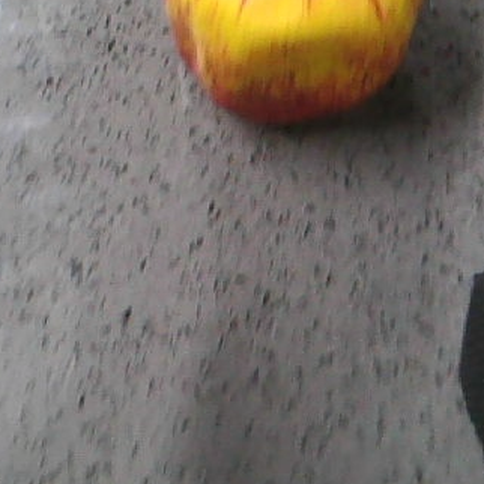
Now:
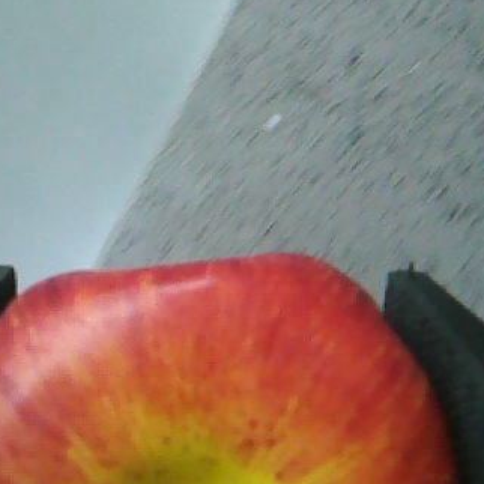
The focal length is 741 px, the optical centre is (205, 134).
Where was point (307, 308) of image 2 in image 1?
moved
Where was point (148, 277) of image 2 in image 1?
moved
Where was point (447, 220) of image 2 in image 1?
[45, 87]
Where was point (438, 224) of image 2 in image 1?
[36, 94]
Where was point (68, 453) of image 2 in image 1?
moved
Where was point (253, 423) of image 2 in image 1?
moved
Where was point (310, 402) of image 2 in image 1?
moved
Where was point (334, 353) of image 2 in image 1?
moved
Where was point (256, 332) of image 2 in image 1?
moved
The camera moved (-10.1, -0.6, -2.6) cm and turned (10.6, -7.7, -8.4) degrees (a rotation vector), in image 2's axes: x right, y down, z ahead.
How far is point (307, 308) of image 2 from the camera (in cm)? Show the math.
Match in image 1: it moved, so can't triangulate
Depth ≈ 9.0 cm
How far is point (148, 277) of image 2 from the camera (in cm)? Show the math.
Match in image 1: it moved, so can't triangulate
Depth ≈ 9.3 cm
